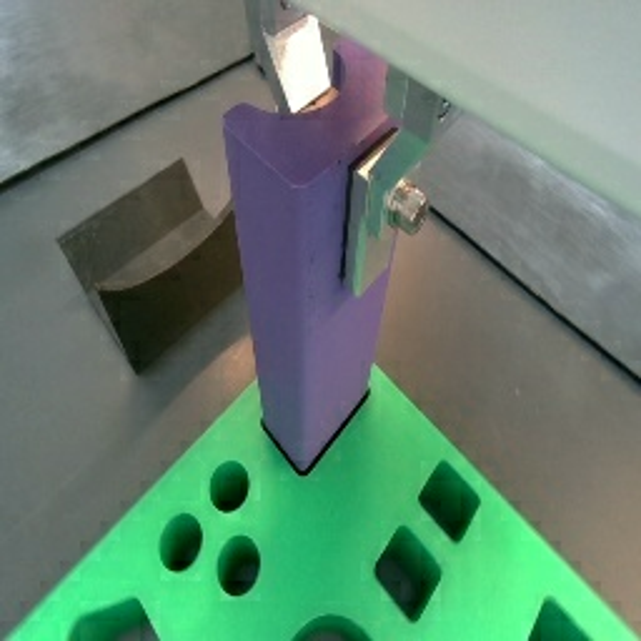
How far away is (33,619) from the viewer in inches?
7.25

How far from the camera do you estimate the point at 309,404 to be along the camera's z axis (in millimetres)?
180

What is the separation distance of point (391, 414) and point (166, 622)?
0.146m

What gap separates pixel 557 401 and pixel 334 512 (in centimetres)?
20.5

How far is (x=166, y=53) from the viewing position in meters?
0.445

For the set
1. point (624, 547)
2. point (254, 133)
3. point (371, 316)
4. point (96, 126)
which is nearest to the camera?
point (254, 133)

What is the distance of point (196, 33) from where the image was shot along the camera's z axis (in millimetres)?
459

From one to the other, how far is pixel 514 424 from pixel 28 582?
1.098 feet

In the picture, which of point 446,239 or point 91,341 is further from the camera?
point 446,239

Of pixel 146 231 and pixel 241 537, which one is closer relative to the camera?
pixel 241 537

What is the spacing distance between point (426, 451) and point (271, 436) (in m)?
0.091

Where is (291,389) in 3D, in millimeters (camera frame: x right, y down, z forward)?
(-9, 22, 174)

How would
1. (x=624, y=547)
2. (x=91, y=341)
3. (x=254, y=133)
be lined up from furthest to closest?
(x=91, y=341) > (x=624, y=547) > (x=254, y=133)

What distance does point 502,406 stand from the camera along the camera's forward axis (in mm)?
301

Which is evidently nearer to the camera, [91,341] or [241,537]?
[241,537]

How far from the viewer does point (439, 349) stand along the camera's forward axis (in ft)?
1.061

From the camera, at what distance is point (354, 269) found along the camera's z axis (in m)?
0.136

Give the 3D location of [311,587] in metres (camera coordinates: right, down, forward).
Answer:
(-0.001, 0.099, 0.195)

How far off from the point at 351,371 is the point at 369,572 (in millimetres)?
77

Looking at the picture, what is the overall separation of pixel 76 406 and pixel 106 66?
284mm

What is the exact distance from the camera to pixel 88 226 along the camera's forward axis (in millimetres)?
324

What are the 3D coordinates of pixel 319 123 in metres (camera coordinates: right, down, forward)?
(0.002, -0.045, 0.119)

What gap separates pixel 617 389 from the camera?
31.3cm
